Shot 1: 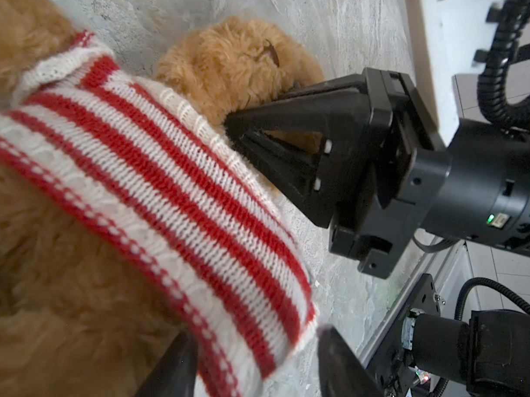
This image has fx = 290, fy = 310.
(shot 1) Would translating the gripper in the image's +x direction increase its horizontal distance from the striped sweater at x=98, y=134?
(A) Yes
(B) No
(A)

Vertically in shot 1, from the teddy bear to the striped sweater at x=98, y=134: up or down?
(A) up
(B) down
(A)

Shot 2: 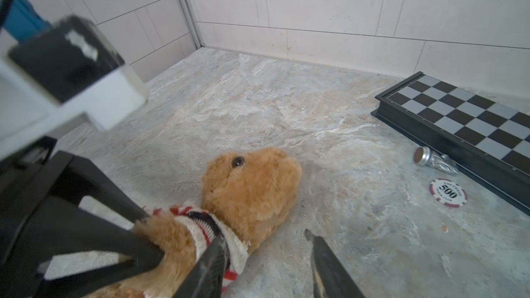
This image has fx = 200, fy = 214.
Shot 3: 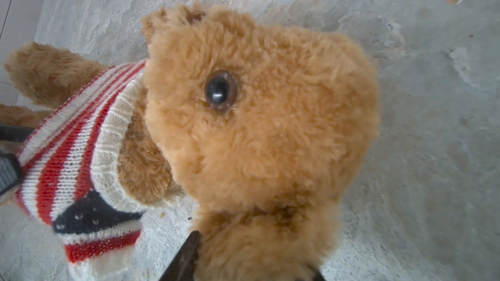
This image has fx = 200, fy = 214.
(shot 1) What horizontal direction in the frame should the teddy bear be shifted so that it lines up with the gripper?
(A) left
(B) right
(B)

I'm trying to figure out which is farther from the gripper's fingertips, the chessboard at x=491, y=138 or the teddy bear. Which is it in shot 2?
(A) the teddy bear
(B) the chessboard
(B)

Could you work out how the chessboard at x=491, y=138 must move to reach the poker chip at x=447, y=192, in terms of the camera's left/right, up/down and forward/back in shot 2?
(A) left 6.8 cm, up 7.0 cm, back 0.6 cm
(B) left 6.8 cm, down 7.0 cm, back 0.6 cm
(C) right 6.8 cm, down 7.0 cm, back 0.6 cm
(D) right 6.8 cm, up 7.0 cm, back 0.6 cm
(B)

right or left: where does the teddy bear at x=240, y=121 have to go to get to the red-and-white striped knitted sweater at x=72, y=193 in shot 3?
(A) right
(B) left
(B)

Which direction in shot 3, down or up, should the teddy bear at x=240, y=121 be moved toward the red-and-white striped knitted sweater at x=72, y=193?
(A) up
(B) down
(B)

